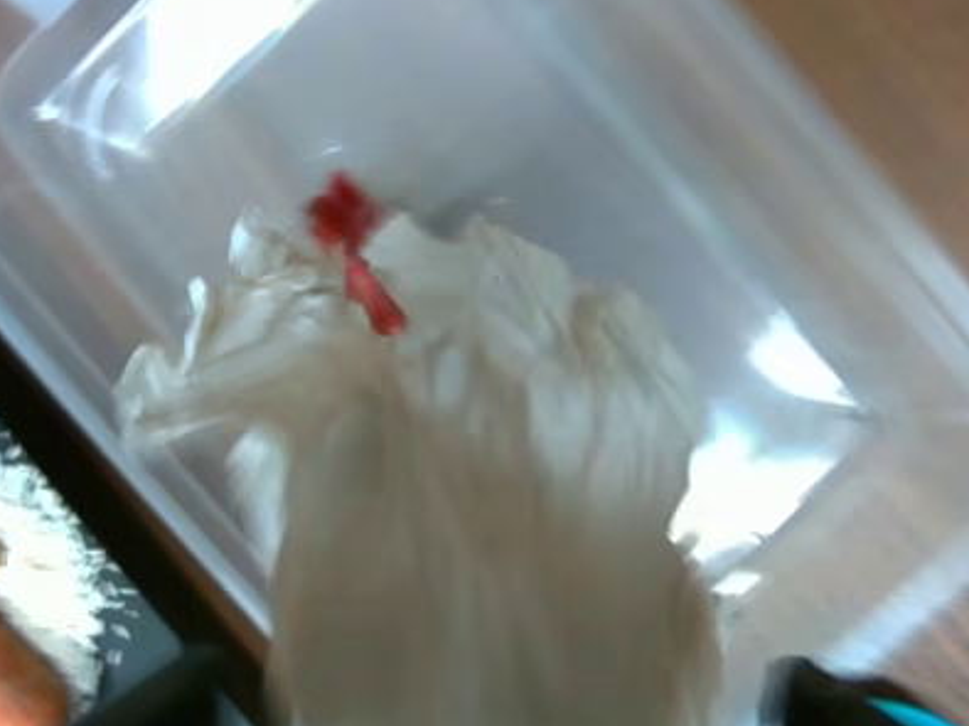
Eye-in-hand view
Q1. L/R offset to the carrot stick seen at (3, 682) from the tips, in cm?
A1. Left 18.4 cm.

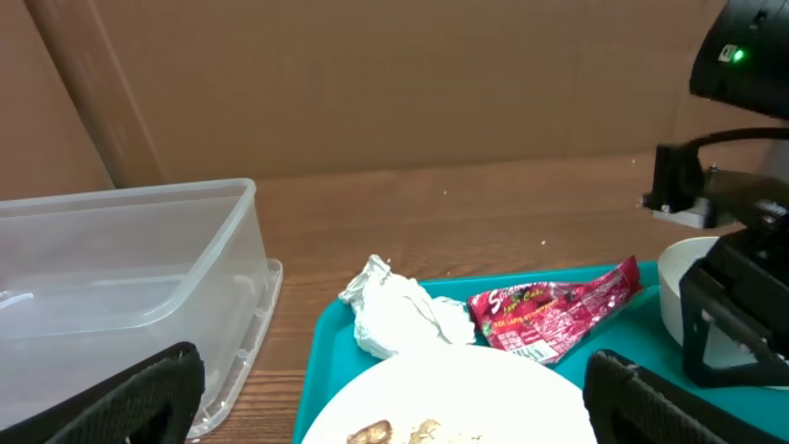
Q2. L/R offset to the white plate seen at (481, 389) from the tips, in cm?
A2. Right 5.5 cm.

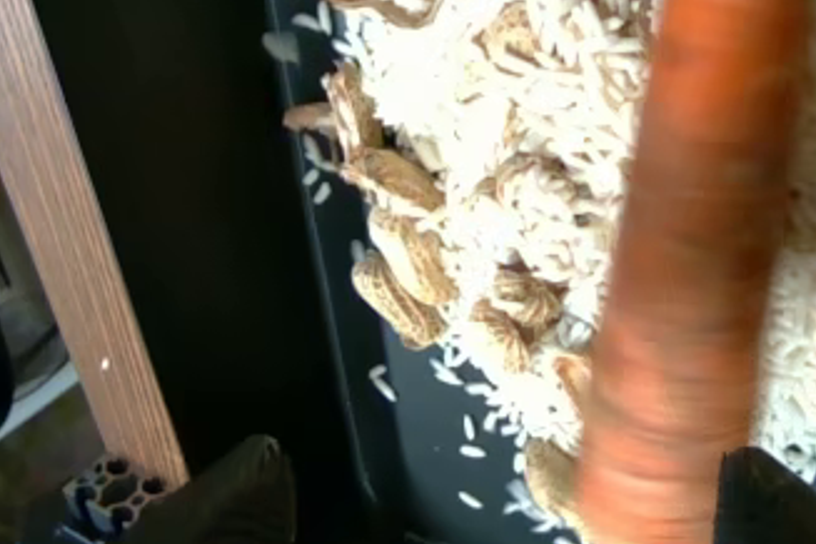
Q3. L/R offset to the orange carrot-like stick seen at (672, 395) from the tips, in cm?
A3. Right 2.4 cm.

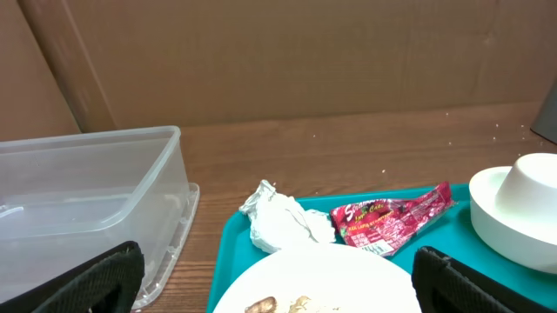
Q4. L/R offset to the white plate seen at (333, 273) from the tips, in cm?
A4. Right 5.0 cm.

